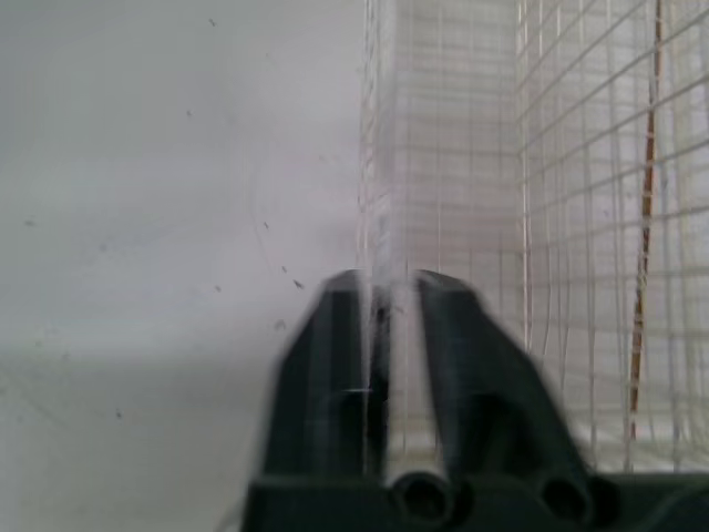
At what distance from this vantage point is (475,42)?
18.0 cm

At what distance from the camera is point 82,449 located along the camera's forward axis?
149 millimetres

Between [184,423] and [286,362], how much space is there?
10.2 centimetres

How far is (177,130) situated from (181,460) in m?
0.120

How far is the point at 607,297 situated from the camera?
0.173m

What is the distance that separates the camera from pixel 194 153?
0.159 meters

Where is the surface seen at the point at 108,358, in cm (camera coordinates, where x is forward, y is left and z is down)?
(15.2, 8.9, 3.3)

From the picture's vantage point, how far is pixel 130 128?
15.9 cm

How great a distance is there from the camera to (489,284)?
170mm

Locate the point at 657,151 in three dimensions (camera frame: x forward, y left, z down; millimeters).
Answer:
(176, -126, -48)

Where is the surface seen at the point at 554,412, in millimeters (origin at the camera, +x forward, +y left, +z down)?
(67, -31, 23)

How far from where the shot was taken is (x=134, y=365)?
0.500 feet

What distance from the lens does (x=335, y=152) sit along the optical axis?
16.3cm

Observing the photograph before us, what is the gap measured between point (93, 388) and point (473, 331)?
14.0 centimetres

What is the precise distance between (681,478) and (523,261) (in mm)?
126

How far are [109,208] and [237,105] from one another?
6.1 cm

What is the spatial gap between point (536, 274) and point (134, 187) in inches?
6.24

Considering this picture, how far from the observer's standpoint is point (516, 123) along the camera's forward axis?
0.583 feet
